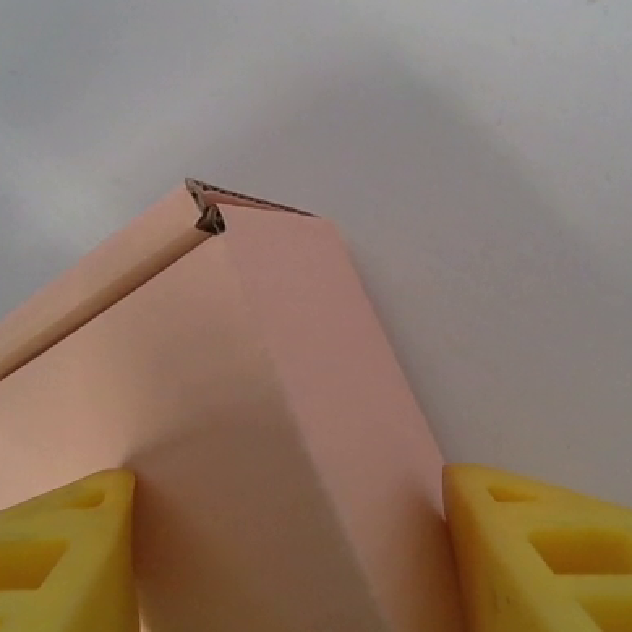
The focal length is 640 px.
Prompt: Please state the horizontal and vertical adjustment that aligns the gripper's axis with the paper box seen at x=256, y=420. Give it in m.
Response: Adjust 0.005 m left and 0.019 m up.

